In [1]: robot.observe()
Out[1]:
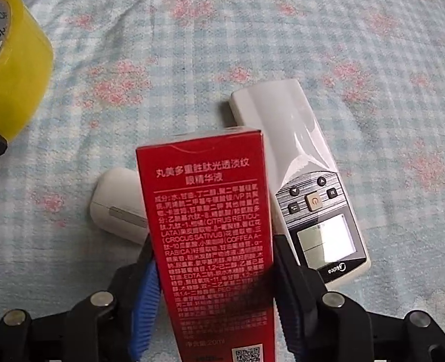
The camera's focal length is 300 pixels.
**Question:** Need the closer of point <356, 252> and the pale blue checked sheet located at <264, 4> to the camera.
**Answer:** point <356, 252>

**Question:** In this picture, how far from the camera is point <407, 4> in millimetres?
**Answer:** approx. 284mm

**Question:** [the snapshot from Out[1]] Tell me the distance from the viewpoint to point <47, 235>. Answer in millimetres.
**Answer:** approx. 183mm

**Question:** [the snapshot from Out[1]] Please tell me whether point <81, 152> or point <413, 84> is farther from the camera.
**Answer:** point <413, 84>

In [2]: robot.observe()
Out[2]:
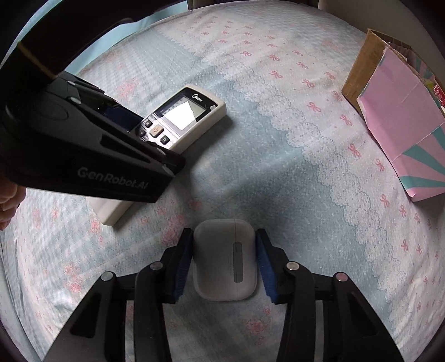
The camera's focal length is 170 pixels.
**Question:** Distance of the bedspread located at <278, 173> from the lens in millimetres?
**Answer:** approx. 130mm

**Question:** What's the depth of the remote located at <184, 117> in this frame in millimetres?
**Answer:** approx. 137mm

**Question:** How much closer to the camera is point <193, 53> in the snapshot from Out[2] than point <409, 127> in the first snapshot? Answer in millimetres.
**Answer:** 47mm

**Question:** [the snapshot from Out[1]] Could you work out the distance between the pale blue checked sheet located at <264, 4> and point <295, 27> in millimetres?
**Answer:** approx. 39mm

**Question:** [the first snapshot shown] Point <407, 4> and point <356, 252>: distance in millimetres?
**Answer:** approx. 328mm

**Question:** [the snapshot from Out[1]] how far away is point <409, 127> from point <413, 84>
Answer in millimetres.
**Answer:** approx. 55mm

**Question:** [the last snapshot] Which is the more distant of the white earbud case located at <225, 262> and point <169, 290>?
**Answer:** the white earbud case located at <225, 262>

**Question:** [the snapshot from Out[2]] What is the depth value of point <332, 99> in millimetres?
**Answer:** approx. 144mm

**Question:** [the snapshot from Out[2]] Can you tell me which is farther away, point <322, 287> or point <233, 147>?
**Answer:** point <233, 147>

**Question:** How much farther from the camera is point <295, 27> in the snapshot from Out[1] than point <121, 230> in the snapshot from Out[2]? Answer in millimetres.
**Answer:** 116mm

